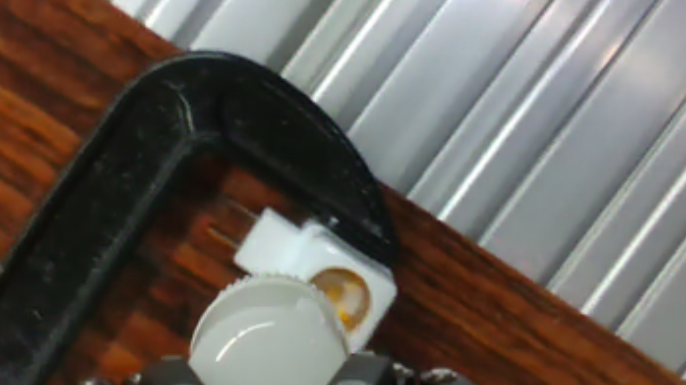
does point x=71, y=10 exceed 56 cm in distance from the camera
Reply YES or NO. NO
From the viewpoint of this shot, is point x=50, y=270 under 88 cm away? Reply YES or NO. YES
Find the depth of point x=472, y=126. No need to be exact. 41 cm
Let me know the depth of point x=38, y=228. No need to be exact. 38 cm
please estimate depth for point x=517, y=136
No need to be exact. 41 cm
